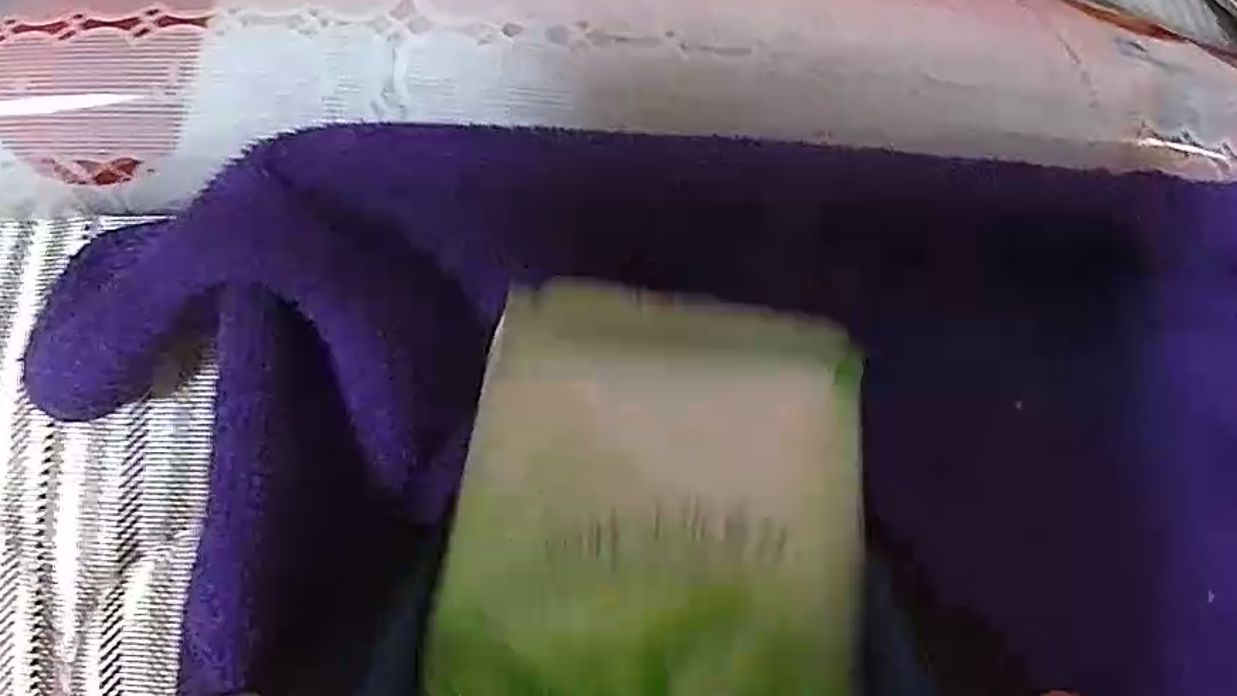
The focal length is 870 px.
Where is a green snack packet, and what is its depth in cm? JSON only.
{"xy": [636, 672], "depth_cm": 9.6}
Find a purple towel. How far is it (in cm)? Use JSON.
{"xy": [1101, 377], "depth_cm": 15.8}
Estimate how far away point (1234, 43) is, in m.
0.228
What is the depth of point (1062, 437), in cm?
15.5
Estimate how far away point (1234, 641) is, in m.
0.149
